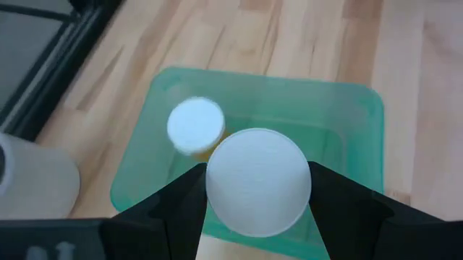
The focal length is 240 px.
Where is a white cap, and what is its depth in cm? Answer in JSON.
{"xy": [197, 119], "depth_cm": 18.3}
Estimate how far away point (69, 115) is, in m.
0.29
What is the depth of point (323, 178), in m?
0.09
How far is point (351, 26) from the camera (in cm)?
27.3
